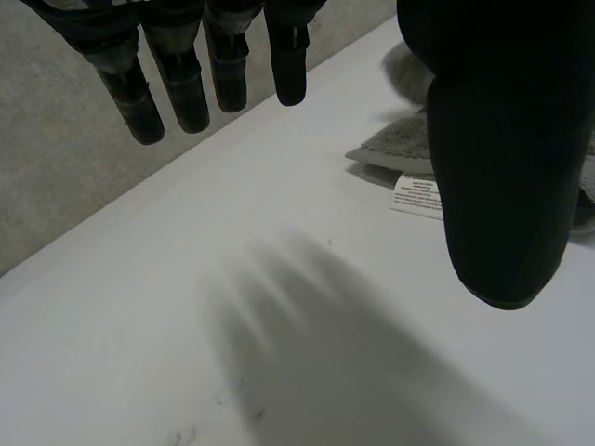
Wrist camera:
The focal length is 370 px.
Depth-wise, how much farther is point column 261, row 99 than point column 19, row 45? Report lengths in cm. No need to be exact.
19
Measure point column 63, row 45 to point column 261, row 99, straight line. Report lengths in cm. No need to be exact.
34
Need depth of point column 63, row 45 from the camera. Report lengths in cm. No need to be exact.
56
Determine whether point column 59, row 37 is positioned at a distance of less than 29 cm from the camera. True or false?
false
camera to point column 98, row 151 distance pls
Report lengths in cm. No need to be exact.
63
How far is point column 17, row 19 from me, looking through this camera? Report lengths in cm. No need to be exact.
53
